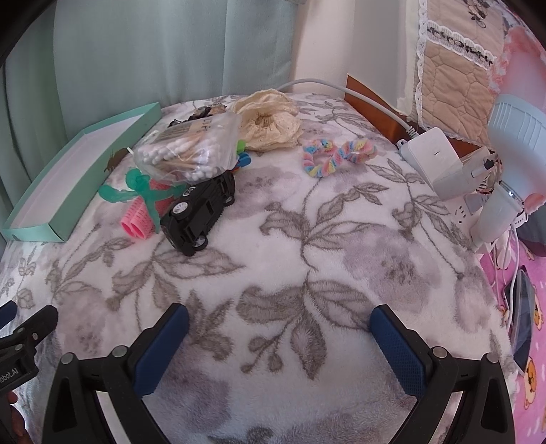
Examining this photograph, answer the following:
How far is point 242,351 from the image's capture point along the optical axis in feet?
0.314

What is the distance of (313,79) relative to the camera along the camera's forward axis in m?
0.296

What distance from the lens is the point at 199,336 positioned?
100mm

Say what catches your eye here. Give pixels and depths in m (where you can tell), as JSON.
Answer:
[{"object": "phone", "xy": [521, 325]}, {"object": "white power adapter", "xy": [434, 161], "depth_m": 0.206}, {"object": "black toy car", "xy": [199, 212], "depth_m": 0.133}, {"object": "shallow teal box", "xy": [64, 200]}, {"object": "pale blue hair dryer", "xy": [523, 157]}, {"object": "cream scrunchie", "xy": [270, 123], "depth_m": 0.227}]

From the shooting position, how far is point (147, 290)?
0.388ft

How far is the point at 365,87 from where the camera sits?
0.288m

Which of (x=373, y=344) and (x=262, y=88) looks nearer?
(x=373, y=344)

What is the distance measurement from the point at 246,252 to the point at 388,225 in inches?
4.22

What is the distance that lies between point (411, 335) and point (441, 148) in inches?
10.18

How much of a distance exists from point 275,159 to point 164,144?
0.112 meters

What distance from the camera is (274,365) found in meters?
0.091

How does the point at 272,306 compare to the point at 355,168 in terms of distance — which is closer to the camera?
the point at 272,306

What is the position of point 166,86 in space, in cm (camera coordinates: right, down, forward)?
(-20.3, -26.5, 32.5)

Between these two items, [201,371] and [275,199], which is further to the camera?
[275,199]

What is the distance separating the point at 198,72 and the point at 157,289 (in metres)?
0.383

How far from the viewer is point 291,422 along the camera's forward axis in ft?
0.228

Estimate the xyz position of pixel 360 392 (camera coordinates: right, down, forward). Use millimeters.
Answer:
(44, 83, 77)

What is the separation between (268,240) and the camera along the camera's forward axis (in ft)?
0.468
